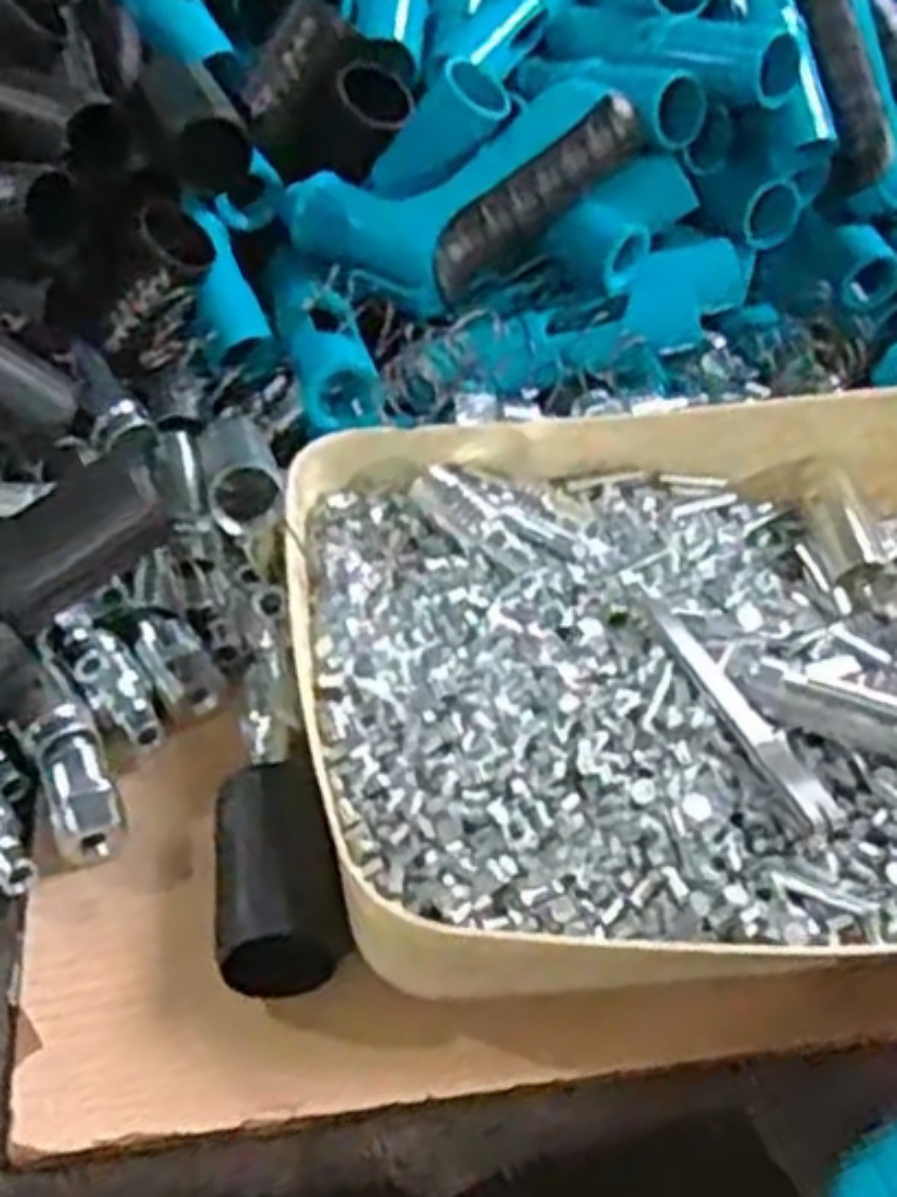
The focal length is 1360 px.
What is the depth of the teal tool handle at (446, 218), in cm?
53.2
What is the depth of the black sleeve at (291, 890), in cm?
39.7
